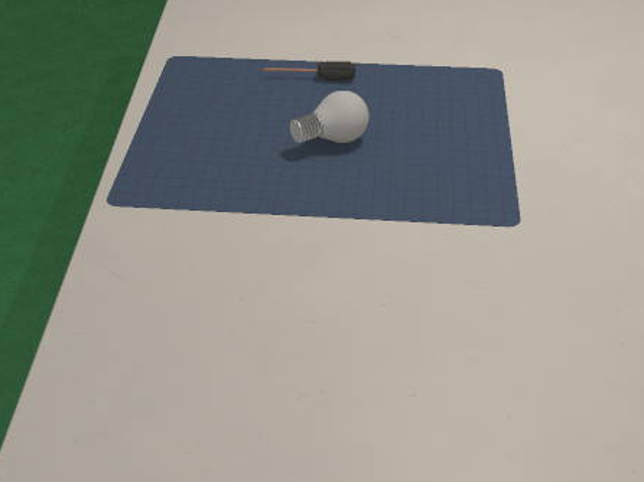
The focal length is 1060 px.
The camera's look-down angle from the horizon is 36°.
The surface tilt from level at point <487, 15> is 0°.
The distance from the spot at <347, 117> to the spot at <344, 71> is 15.7 centimeters.
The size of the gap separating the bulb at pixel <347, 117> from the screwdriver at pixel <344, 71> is 10.2 centimeters.
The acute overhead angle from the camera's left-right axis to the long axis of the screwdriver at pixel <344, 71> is 2°.
